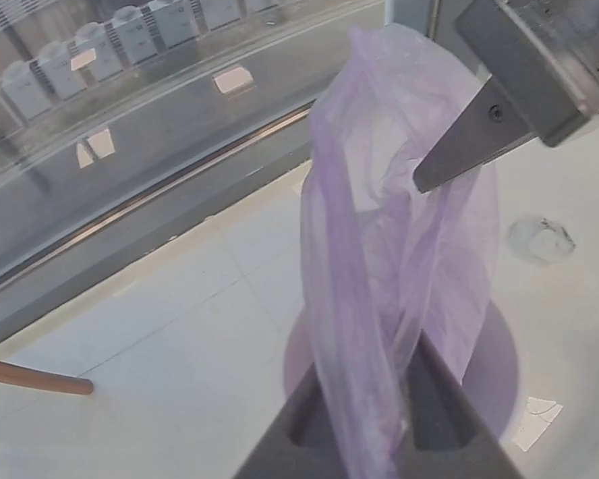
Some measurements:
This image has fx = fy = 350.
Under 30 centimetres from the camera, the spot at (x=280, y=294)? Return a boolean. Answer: false
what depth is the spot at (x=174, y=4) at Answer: 40.3 centimetres
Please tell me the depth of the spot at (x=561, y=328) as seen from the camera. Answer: 48.8 centimetres
